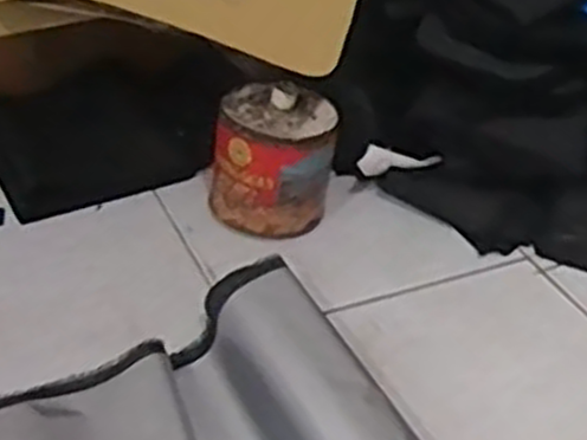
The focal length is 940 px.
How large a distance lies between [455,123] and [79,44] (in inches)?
19.55

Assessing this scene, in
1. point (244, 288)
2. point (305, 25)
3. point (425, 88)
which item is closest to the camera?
point (244, 288)

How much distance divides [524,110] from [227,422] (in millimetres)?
587

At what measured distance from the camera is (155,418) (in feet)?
2.950

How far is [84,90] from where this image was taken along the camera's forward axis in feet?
4.155

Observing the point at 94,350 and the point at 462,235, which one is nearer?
the point at 94,350

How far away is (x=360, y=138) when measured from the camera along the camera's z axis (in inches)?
48.74

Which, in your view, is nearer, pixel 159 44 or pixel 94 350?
pixel 94 350

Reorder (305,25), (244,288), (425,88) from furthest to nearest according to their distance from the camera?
1. (425,88)
2. (305,25)
3. (244,288)

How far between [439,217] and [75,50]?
1.718ft

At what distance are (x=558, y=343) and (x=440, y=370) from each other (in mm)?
154

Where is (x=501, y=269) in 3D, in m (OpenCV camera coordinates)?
(0.253, 0.059, 1.184)

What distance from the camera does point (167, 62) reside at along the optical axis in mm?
1270

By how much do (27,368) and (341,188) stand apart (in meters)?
0.489

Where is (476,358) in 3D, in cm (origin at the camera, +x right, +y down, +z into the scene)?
(19.7, 15.0, 105.2)

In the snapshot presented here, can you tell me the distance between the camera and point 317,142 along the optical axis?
111.0 centimetres

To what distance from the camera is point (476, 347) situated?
3.498ft

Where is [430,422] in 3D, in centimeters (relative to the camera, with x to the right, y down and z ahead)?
(13.5, 20.1, 96.6)

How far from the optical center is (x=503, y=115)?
1.241 m

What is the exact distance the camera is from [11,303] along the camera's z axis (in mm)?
1048

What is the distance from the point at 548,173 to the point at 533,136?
5.3 cm

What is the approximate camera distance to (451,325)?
1090 mm

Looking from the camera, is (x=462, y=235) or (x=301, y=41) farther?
(x=462, y=235)
